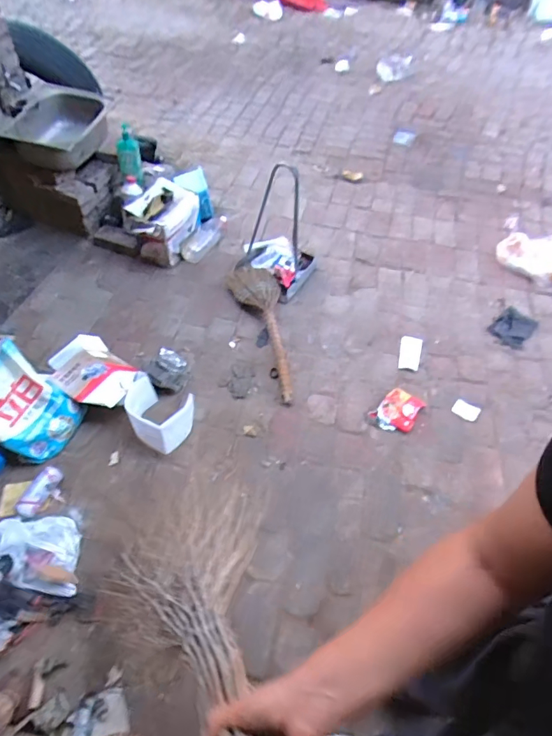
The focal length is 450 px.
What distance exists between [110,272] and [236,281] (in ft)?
1.954

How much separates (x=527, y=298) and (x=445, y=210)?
0.709m

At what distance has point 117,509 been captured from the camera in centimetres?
138.2

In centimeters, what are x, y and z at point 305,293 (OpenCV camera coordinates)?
(13.0, -33.5, 202.2)

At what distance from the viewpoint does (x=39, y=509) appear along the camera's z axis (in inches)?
54.47

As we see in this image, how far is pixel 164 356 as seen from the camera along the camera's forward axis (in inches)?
65.14

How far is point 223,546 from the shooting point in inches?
41.94

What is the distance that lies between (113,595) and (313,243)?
1.684 meters

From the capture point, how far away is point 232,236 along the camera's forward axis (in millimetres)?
2279

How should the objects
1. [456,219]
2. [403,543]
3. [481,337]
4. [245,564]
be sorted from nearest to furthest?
[245,564]
[403,543]
[481,337]
[456,219]

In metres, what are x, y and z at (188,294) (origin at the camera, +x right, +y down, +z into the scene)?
(-0.388, -0.325, 2.014)

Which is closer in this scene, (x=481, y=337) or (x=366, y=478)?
(x=366, y=478)

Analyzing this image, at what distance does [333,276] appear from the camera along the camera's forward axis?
6.952 ft

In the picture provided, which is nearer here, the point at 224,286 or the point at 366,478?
the point at 366,478

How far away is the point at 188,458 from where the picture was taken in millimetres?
1541

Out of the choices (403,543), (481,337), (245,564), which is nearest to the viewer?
(245,564)

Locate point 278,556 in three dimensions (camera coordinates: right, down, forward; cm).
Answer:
(0.9, 57.4, 137.0)

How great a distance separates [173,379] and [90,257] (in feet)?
2.951

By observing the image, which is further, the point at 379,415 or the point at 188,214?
the point at 188,214

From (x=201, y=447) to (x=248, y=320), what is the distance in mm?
638

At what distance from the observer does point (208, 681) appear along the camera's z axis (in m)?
0.555

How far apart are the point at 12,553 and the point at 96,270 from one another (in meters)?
1.289

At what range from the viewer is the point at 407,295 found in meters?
2.053
